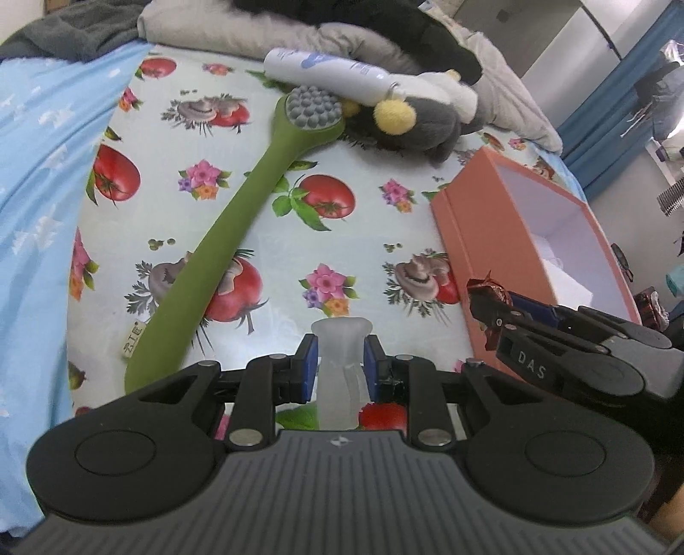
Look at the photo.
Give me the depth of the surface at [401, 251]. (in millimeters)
Somewhere near 375 mm.

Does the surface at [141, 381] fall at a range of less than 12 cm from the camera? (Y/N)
N

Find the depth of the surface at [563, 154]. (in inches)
Its depth is about 79.5 in.

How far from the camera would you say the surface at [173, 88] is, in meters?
It's about 0.364 m away.

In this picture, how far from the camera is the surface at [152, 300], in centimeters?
Looks like 23.6 cm.

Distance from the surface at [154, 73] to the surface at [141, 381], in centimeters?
Roughly 44.4 cm in a straight line.

